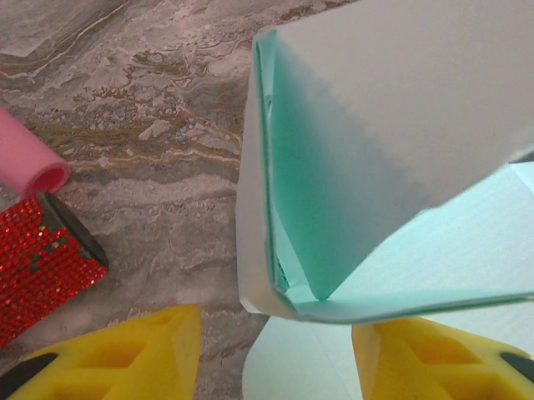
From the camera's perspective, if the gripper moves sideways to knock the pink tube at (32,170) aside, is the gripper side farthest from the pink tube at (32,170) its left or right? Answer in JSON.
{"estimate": "right"}
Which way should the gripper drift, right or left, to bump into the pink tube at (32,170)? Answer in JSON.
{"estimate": "left"}
